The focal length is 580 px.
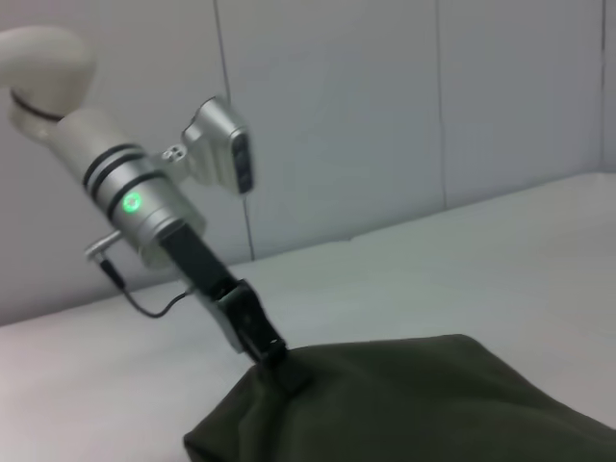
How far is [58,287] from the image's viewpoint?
0.817 metres

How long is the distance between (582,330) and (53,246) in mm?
662

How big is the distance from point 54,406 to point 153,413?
0.351 feet

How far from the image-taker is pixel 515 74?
3.513 ft

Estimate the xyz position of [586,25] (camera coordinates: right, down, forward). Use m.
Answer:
(0.516, -0.392, 1.113)

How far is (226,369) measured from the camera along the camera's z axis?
0.576 m

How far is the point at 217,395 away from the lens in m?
0.530

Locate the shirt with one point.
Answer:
[413,405]

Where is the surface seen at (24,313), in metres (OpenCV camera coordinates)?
(-0.396, 0.111, 0.807)

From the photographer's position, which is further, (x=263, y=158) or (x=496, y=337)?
(x=263, y=158)

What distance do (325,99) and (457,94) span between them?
0.258m

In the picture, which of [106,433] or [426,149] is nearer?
[106,433]

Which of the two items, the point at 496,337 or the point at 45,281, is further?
the point at 45,281

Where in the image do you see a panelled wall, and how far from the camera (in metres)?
(385, 116), 0.976 metres

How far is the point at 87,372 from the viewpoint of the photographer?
61.0cm

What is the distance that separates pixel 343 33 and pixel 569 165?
56.3 centimetres

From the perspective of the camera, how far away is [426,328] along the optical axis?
0.603 metres

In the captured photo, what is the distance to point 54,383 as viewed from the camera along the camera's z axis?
595 millimetres

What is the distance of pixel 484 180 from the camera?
1097 millimetres
